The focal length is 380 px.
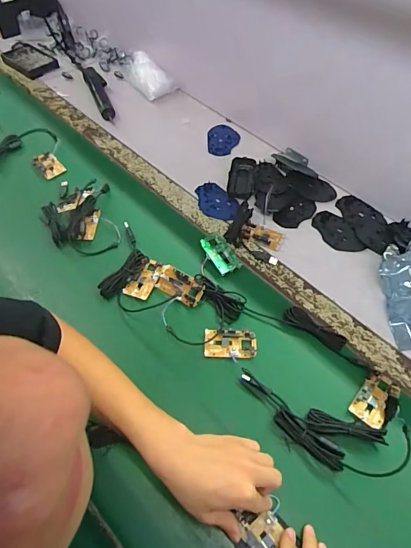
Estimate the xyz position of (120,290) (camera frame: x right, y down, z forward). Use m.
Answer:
(-0.144, 0.027, 0.643)

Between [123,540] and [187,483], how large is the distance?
14.9 centimetres

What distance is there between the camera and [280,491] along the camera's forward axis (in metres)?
0.476

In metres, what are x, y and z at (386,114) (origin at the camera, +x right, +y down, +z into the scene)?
(0.325, -0.287, 0.686)

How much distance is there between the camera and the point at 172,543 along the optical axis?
0.453m

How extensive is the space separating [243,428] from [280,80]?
692 millimetres

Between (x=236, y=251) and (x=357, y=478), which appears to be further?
(x=236, y=251)

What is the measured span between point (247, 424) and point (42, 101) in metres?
0.948

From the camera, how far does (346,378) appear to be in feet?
1.834

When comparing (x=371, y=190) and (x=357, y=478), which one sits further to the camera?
(x=371, y=190)

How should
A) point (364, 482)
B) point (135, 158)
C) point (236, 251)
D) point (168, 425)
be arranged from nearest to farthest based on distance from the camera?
point (168, 425), point (364, 482), point (236, 251), point (135, 158)

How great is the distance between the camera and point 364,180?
30.57 inches

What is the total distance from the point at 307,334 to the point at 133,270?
0.309 metres

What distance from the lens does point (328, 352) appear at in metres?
0.586

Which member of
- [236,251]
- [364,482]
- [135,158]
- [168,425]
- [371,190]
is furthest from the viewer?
[135,158]

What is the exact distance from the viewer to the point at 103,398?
1.397ft

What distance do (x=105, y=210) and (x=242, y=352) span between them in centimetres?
41.1

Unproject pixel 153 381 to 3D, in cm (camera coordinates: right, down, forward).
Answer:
(-8.0, 16.6, 59.0)

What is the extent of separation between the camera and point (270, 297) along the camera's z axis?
636mm

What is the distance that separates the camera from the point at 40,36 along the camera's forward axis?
122.7 centimetres

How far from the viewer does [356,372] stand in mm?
562

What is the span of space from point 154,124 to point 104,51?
37.2 centimetres

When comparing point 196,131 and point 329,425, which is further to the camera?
point 196,131
